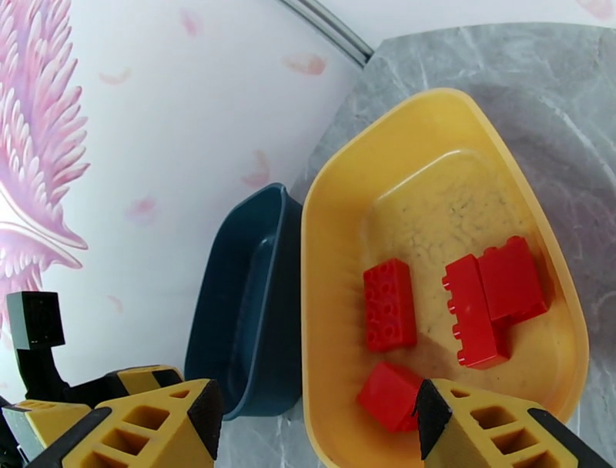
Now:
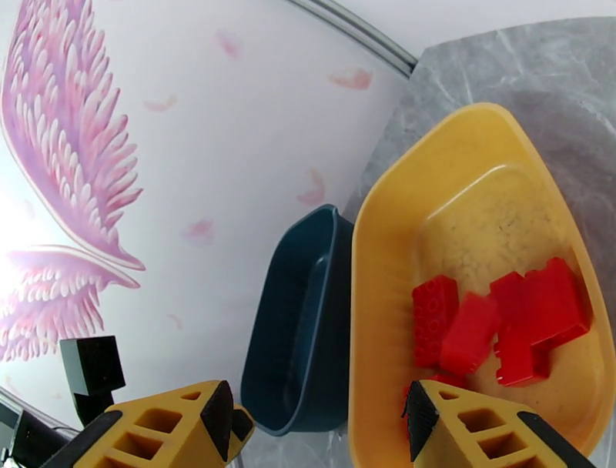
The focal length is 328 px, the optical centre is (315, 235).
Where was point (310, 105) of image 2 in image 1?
[262, 87]
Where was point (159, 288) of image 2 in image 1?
[101, 268]
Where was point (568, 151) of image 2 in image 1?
[525, 141]
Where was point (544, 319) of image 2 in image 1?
[503, 294]
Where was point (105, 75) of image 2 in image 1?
[65, 45]
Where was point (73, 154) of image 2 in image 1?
[25, 125]
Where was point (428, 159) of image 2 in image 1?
[383, 140]
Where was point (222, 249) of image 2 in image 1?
[165, 228]
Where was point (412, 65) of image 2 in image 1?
[368, 55]
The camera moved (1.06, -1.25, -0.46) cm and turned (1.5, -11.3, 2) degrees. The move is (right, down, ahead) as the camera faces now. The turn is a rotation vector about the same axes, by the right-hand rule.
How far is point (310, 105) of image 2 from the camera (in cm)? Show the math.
In image 1: (262, 87)
Lens distortion: too large to triangulate
Estimated depth: about 48.1 cm
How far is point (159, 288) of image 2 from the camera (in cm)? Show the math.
In image 1: (101, 268)
Lens distortion: too large to triangulate
Estimated depth: about 48.9 cm
